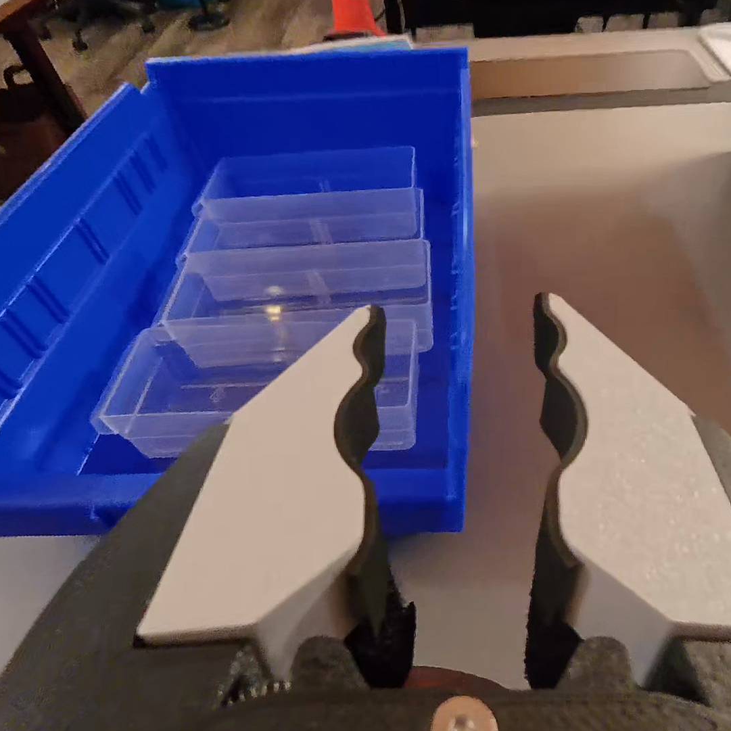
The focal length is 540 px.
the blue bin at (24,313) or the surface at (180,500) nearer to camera surface at (180,500)
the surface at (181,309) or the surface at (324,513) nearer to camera surface at (324,513)
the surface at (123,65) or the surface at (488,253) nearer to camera surface at (488,253)
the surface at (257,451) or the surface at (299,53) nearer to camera surface at (257,451)
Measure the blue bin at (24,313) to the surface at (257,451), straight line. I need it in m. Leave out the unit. 0.24
